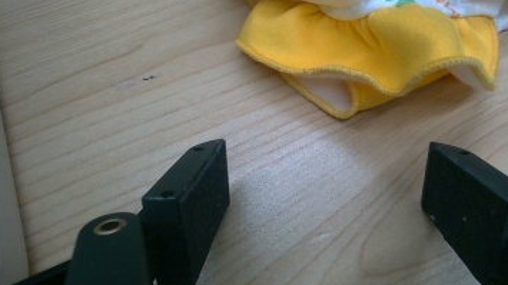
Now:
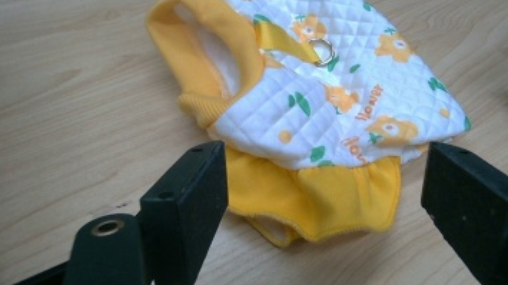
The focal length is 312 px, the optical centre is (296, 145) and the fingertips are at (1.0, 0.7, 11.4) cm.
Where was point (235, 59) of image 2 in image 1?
out of view
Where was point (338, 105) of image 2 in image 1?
out of view
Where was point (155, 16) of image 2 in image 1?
out of view
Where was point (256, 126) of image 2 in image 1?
out of view
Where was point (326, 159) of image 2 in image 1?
out of view
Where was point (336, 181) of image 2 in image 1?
[424, 15]
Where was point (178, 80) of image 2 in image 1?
out of view
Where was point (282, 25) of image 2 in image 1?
out of view
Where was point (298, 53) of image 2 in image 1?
out of view
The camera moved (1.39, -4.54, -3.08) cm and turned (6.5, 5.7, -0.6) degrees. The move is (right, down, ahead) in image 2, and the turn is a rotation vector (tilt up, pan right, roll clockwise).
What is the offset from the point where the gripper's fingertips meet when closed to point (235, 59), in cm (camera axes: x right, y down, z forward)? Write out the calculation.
Match in image 1: out of view, so can't triangulate
Depth: about 19.2 cm
Right of the camera = (x - centre x) * depth / focal length = (235 - 296) * 19.2 / 312 = -3.8 cm
Down from the camera = (y - centre y) * depth / focal length = (59 - 145) * 19.2 / 312 = -5.3 cm
From the fingertips = (right, down, depth) - fingertips = (-3.8, -5.3, 19.2) - (1.0, 0.7, 11.4) = (-4.8, -6.0, 7.8) cm
Between the fingers? no
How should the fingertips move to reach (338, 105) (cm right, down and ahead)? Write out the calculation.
Match in image 1: out of view, so can't triangulate
Depth: about 19.3 cm
Right of the camera = (x - centre x) * depth / focal length = (338 - 296) * 19.3 / 312 = 2.6 cm
Down from the camera = (y - centre y) * depth / focal length = (105 - 145) * 19.3 / 312 = -2.5 cm
From the fingertips = (right, down, depth) - fingertips = (2.6, -2.5, 19.3) - (1.0, 0.7, 11.4) = (1.6, -3.2, 7.9) cm
Between the fingers? no
